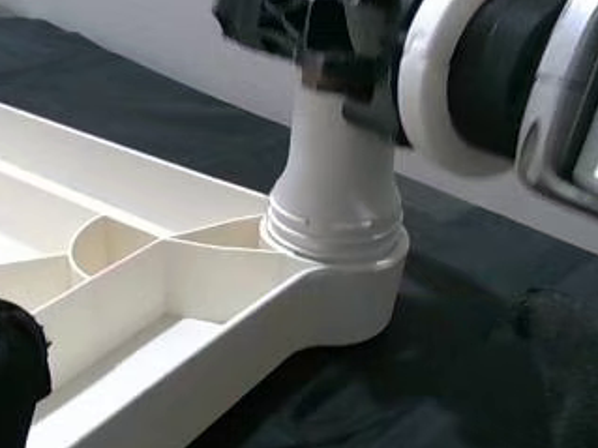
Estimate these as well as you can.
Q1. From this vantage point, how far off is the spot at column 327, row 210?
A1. Approx. 28.7 cm

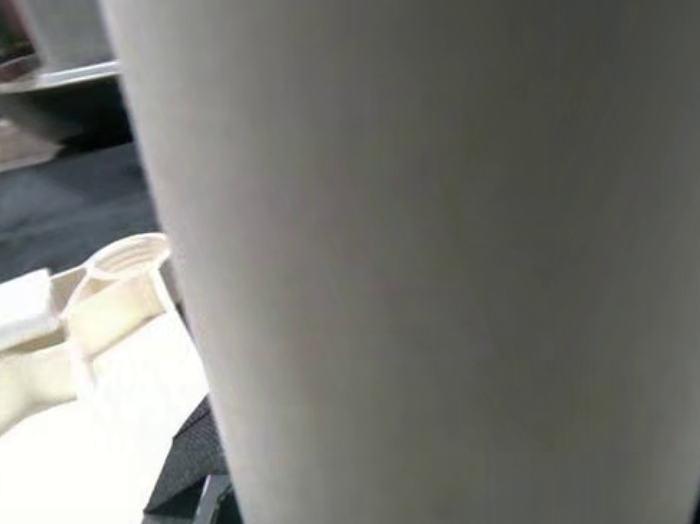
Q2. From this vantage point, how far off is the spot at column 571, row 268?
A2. Approx. 4.8 cm

